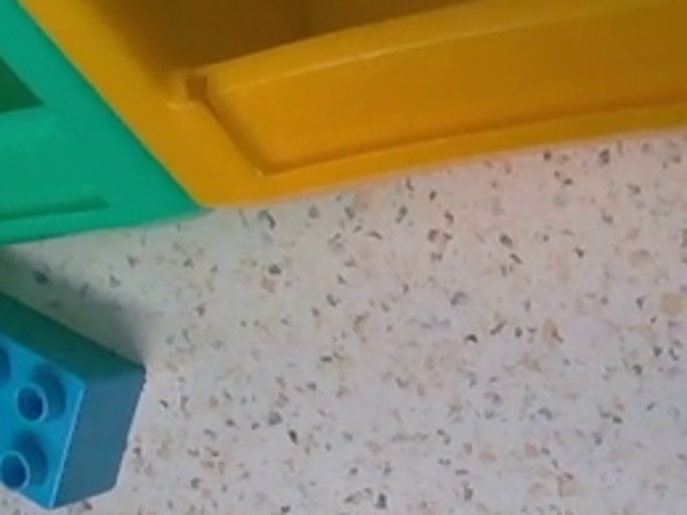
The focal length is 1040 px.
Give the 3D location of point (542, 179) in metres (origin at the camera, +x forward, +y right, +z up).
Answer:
(0.195, 0.038, 0.015)

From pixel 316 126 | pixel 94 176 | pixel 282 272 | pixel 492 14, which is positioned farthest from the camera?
pixel 282 272

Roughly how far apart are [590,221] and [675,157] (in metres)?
0.02

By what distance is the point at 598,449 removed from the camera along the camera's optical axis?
0.19m

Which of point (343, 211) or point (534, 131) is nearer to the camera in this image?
point (534, 131)

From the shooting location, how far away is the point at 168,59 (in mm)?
173

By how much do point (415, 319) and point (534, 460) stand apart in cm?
3.7

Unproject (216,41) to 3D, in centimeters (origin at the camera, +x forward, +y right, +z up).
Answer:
(18.2, -2.0, 3.5)

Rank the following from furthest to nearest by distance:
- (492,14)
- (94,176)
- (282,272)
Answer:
(282,272), (94,176), (492,14)

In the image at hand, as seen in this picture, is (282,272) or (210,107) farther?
(282,272)

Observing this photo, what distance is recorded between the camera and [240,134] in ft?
0.58

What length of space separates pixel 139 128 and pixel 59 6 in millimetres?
24

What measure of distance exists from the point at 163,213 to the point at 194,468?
0.07m

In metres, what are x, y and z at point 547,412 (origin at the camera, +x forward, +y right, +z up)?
(0.196, 0.039, -0.030)

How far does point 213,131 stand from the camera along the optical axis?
176mm

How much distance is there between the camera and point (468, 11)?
155 millimetres

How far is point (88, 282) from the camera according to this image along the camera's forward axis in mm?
250

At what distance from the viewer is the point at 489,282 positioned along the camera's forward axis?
201 millimetres

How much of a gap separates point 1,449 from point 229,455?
49 mm

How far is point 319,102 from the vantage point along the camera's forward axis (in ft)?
0.56

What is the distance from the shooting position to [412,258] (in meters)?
0.21

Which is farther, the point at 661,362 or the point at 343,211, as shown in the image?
the point at 343,211

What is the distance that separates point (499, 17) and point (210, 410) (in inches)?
4.67
